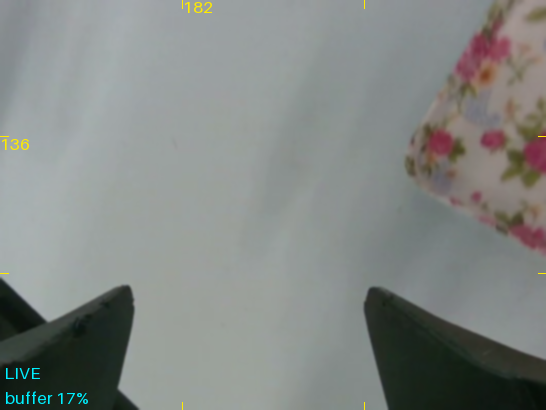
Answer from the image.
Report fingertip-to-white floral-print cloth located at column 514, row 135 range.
0.213 meters away.
